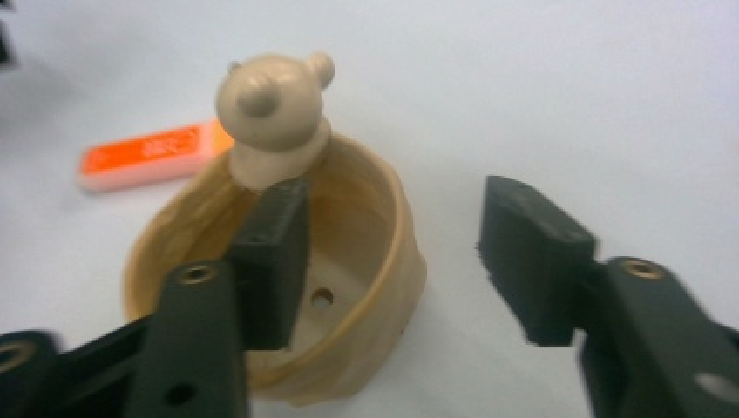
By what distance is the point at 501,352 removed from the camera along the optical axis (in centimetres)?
15.0

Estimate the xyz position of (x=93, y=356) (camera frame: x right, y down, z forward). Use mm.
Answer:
(-46, 24, 62)

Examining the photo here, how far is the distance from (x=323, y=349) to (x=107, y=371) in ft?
0.13

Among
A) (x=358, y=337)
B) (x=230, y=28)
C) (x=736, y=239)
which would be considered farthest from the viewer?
(x=230, y=28)

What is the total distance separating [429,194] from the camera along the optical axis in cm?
18.8

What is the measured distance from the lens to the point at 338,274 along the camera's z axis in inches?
6.46

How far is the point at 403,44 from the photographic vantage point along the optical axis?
244mm

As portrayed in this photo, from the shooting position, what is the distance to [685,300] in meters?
0.06

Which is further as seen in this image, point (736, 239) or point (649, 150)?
point (649, 150)

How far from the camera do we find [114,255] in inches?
7.40

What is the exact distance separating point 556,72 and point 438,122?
78 mm

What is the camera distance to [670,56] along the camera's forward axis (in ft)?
0.71

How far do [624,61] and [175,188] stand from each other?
26.4 centimetres

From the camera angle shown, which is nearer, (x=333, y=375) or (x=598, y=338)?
(x=598, y=338)

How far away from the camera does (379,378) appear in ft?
0.49

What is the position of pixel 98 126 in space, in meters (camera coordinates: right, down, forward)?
(-0.168, -0.051, 0.234)

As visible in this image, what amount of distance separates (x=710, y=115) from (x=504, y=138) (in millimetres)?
105
